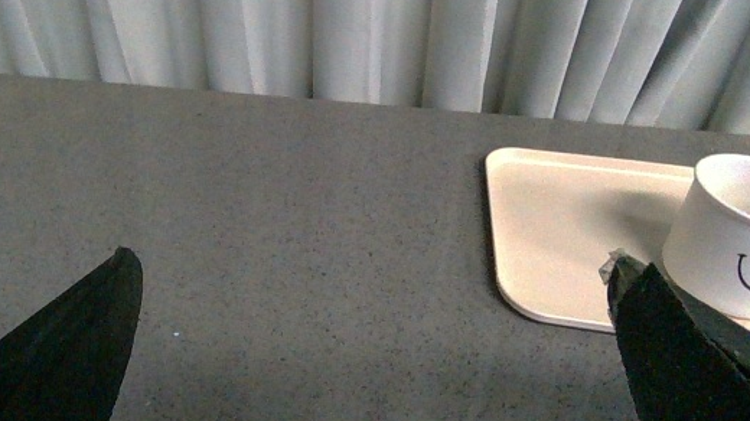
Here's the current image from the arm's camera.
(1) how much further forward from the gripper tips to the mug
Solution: 20.9 cm
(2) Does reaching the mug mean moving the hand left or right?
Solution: right
